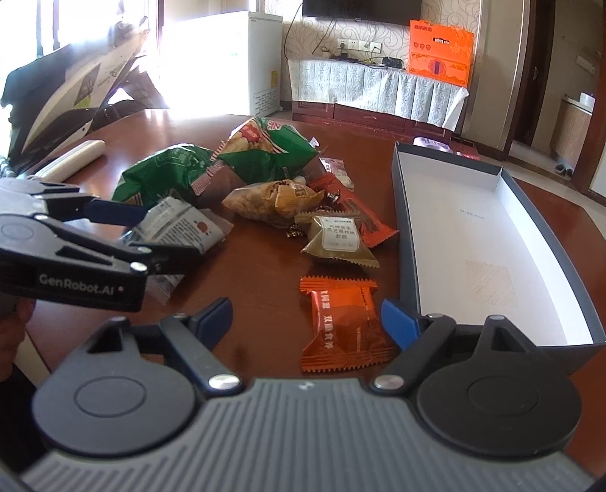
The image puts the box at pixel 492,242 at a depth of 10.0 in.
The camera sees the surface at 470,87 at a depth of 66.9 in.
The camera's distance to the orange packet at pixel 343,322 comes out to 6.3 in.
